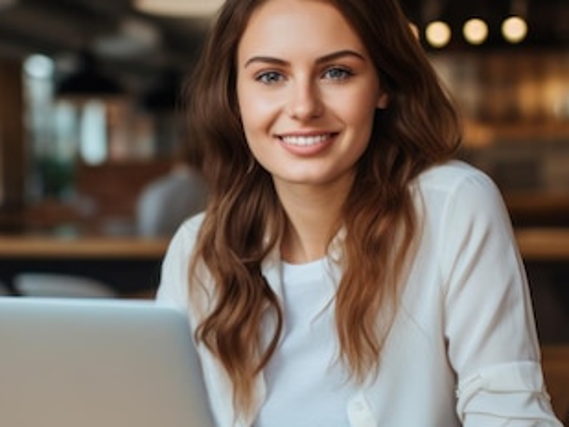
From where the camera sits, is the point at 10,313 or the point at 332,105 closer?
the point at 10,313

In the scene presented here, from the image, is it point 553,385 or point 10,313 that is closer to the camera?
point 10,313

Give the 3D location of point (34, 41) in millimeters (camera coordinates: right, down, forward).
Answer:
(-2594, -1790, 12001)

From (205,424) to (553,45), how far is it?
8.60 m

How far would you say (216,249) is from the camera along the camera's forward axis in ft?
5.63

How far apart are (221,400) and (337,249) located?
0.27 m

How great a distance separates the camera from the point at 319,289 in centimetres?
165

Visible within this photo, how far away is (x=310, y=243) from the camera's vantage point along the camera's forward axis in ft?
5.60

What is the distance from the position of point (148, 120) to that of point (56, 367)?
19.7 metres

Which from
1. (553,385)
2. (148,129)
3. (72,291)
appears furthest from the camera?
(148,129)

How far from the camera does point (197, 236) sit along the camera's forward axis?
1.77 metres

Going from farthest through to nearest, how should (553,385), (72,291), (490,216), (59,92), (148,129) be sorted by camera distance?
(148,129), (59,92), (72,291), (553,385), (490,216)

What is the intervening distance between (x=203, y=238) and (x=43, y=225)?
32.6 feet

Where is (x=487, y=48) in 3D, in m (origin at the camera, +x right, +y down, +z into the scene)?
(1.52, -1.24, 9.03)

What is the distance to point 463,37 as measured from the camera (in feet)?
29.2

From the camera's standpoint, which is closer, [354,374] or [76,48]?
[354,374]

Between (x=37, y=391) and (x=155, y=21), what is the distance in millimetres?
10805

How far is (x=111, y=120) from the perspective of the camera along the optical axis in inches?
770

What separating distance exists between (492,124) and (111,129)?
7214mm

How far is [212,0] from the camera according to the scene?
18.7 feet

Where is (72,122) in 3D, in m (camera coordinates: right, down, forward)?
(-3.26, -1.41, 17.90)

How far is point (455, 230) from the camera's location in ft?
5.08

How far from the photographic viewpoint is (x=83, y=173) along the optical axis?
42.2 ft
